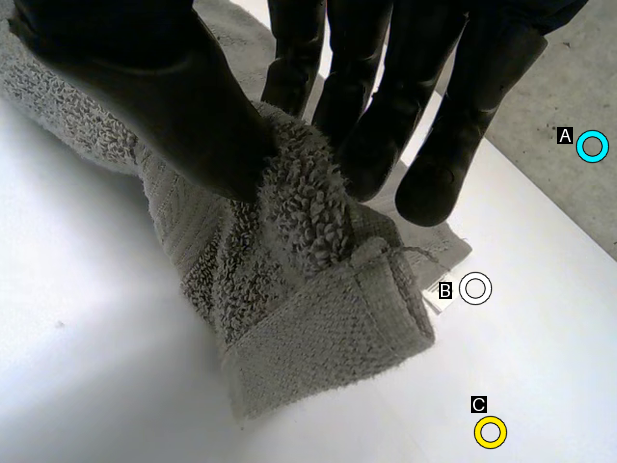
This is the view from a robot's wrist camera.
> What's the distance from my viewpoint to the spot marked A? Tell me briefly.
55.6 cm.
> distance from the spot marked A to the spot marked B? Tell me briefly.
roughly 39.1 cm
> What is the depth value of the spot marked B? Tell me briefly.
Close to 33.8 cm.
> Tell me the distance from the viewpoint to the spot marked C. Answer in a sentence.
It's 25.1 cm away.
